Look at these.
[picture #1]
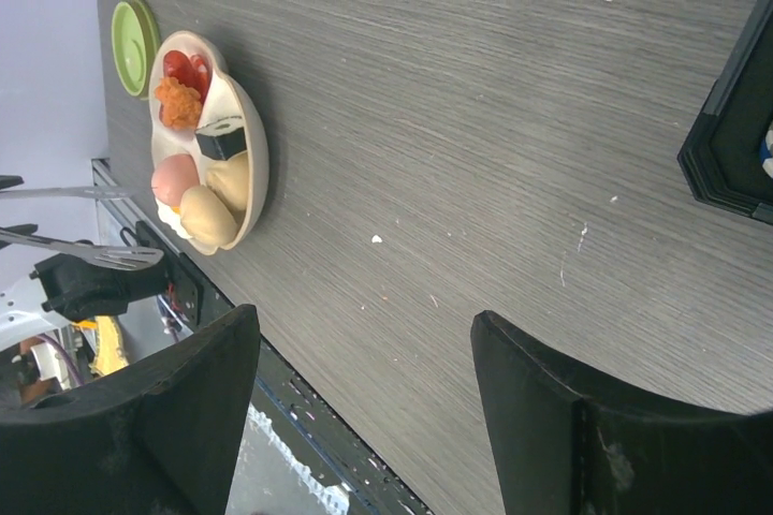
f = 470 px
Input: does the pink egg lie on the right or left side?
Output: left
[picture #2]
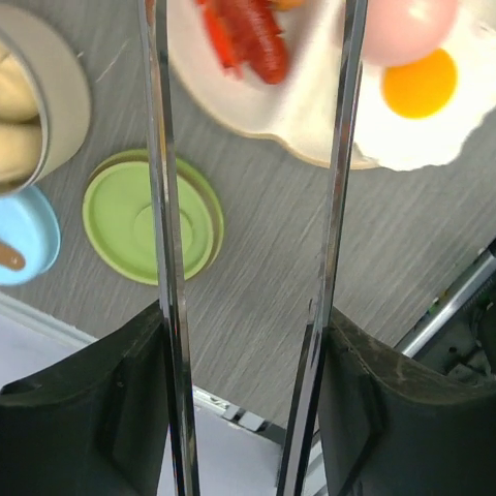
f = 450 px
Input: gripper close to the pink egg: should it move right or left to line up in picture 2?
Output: right
